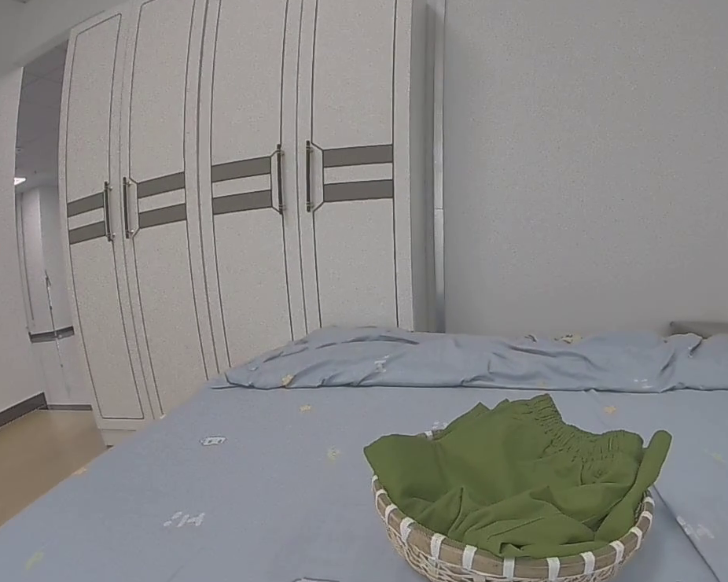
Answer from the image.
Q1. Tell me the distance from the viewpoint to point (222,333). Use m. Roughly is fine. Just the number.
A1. 1.6

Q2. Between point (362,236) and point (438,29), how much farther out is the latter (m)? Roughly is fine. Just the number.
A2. 0.4

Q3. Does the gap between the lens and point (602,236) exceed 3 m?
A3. nope

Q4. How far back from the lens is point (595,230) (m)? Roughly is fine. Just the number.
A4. 1.7

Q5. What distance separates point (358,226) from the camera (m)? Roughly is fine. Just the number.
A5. 1.5

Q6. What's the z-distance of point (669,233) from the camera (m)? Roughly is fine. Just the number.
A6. 1.6

